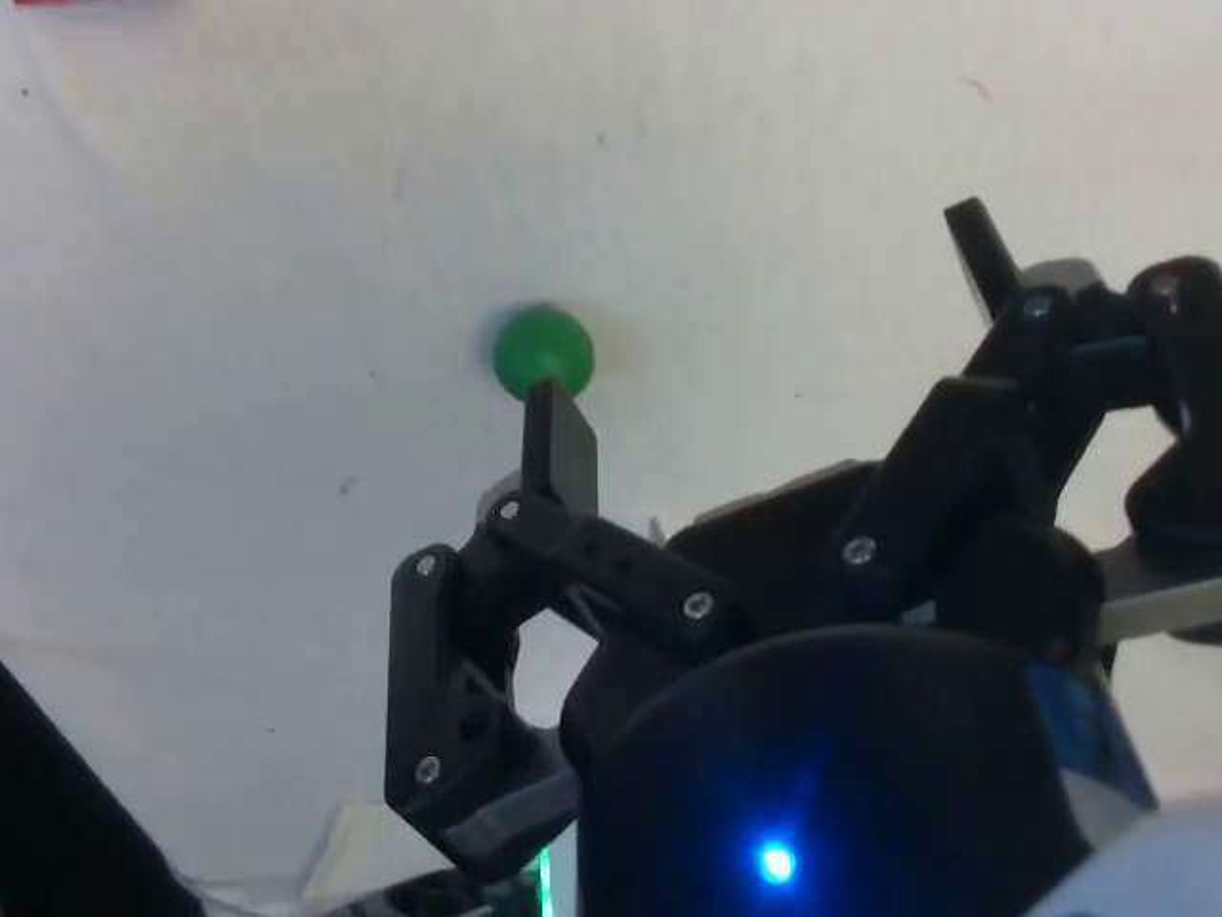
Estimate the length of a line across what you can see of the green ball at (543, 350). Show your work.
Actual span ≈ 4.1 cm
Edge pixels: (494, 352), (592, 349)
Apparent span = √((592 − 494)² + (352 − 349)²) = 98 px
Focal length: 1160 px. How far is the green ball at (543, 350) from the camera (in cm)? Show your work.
Depth = focal length × actual span / apparent span = 1160 × 4.1 / 98 = 48.5 cm
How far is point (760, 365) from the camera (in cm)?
54.0
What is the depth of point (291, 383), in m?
0.53
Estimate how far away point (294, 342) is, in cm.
51.6
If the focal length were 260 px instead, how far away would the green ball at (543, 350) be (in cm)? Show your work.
Depth = focal length × actual span / apparent span = 260 × 4.1 / 98 = 10.9 cm
